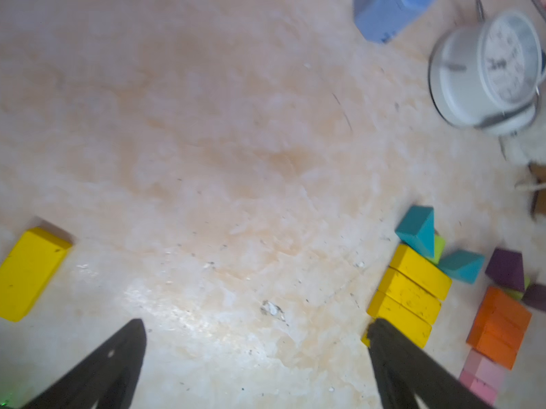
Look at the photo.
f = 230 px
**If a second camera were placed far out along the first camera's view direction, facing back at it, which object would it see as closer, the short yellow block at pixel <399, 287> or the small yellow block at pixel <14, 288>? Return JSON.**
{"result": "the short yellow block"}

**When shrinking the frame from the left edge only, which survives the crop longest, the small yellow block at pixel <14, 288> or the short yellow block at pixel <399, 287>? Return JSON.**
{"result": "the short yellow block"}

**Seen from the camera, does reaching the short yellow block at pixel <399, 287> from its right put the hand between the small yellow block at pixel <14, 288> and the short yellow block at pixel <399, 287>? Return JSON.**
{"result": "no"}

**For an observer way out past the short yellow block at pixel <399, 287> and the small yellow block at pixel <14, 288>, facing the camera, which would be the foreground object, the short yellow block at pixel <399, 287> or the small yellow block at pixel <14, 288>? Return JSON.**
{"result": "the short yellow block"}

